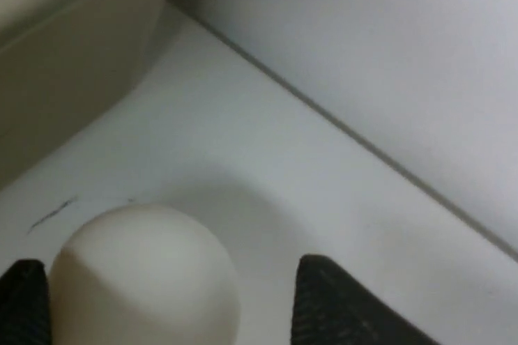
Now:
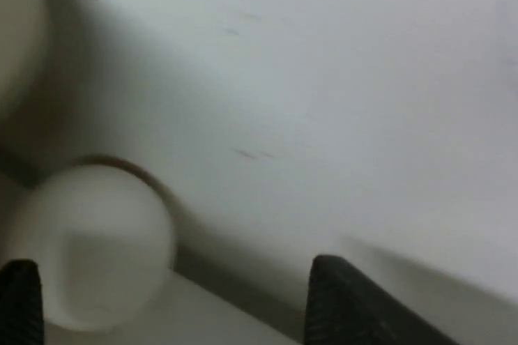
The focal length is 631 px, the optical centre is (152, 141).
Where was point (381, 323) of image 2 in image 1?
on the gripper
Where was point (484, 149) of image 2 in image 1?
out of view
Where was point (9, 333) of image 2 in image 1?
on the gripper
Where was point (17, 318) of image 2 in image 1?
on the gripper
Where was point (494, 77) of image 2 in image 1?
out of view
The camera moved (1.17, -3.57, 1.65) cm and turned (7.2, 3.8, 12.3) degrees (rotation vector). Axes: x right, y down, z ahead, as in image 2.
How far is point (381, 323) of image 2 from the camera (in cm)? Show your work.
Match in image 1: it moves with the camera, so can't triangulate
Estimated depth ~ 8.9 cm
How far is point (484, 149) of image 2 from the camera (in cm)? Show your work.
Match in image 1: out of view, so can't triangulate
Estimated depth ~ 10.7 cm
